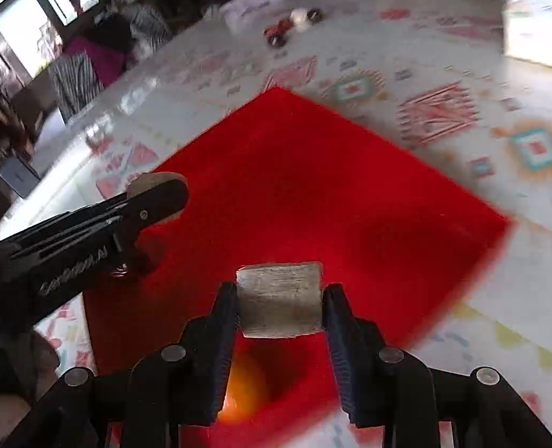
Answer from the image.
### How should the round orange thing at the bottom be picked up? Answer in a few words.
Gently, from opposite sides

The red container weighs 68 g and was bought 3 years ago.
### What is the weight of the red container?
The red container weighs 68 g.

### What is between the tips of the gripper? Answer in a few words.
A small beige block-like object

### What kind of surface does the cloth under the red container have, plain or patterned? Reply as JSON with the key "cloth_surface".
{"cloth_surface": "patterned"}

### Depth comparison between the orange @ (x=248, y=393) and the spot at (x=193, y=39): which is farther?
The spot at (x=193, y=39).

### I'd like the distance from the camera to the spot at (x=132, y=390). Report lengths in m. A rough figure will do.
Around 0.06 m.

